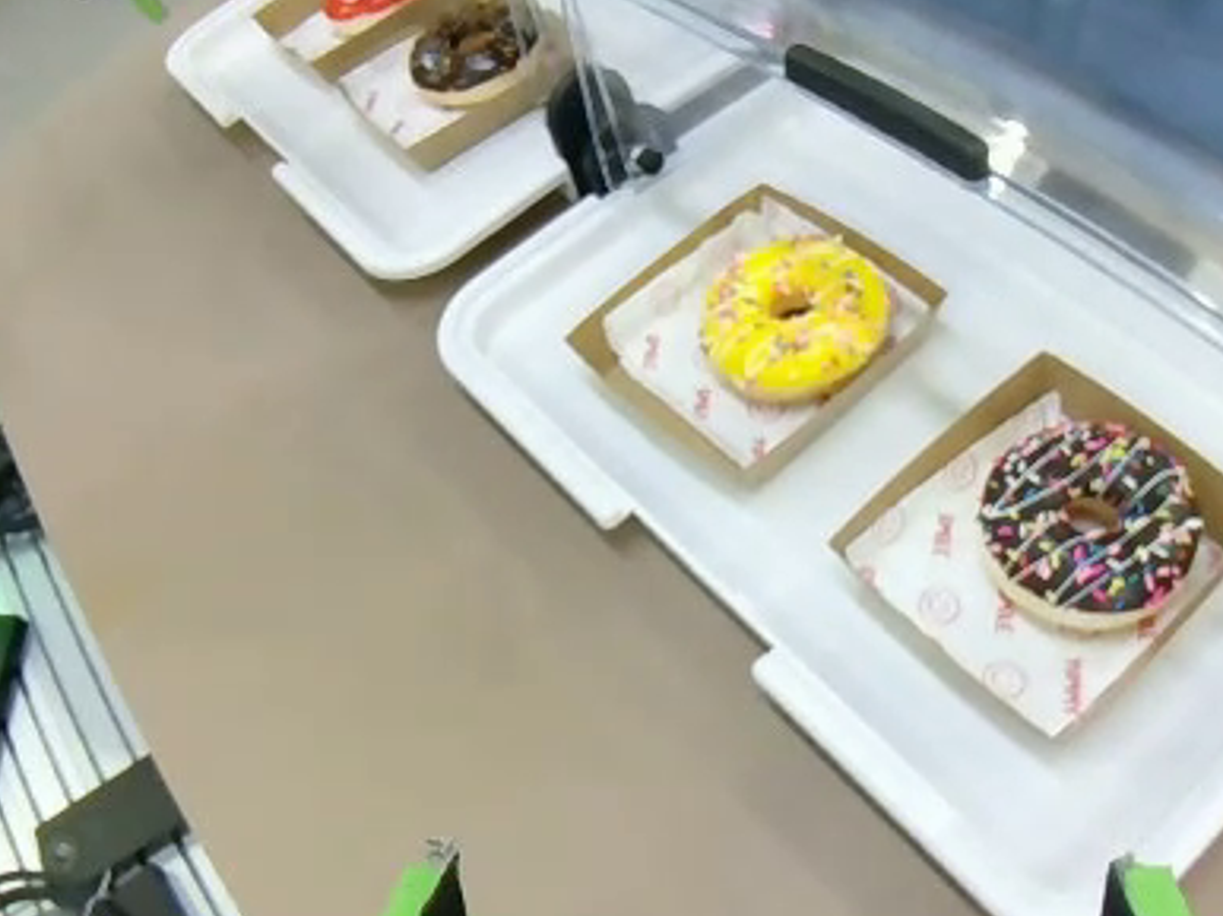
In reality, the yellow donut seen at (800, 309) is 90 millimetres wide.
From the camera's viewpoint, the farther of the sprinkled donut seen at (1088, 518) and the yellow donut seen at (800, 309) is the yellow donut.
